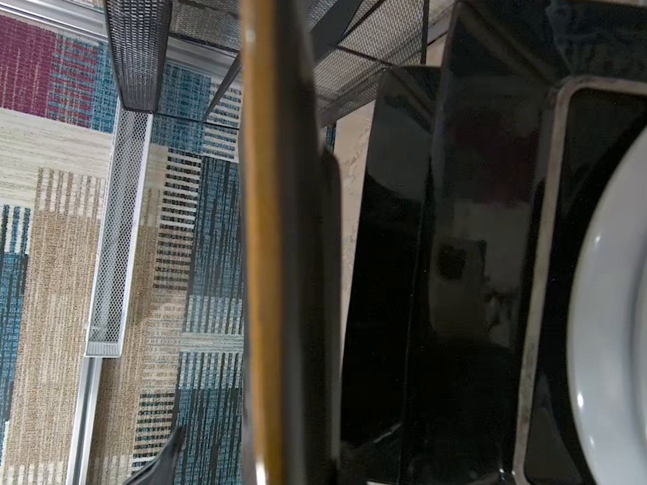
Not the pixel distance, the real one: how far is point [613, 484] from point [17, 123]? Approximately 30.9 inches
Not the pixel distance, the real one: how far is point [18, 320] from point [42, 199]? Approximately 7.4 inches
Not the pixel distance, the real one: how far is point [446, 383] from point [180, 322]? Approximately 25.1 inches
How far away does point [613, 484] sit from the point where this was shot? Approximately 4.9 inches
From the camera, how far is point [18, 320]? Approximately 22.7 inches
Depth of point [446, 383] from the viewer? Approximately 5.7 inches
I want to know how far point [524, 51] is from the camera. Approximately 5.6 inches
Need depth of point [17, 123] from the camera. Approximately 22.8 inches
